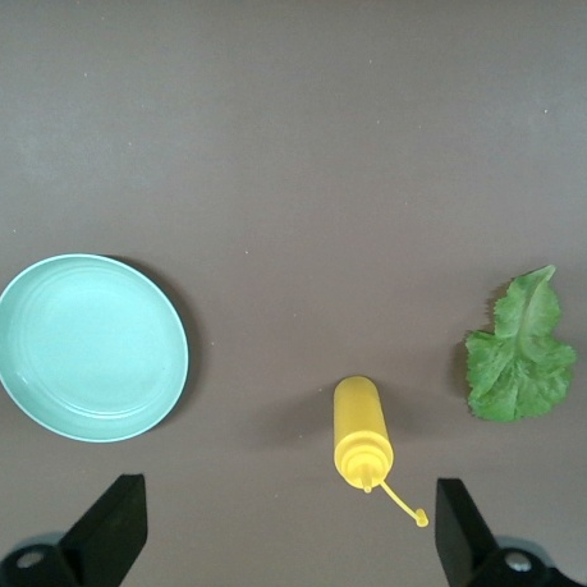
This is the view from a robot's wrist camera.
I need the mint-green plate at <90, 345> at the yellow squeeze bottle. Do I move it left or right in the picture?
Right
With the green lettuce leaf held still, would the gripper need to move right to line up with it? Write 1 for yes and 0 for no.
1
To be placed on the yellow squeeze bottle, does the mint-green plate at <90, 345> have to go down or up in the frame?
Down
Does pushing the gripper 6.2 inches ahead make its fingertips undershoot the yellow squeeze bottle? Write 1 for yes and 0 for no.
1
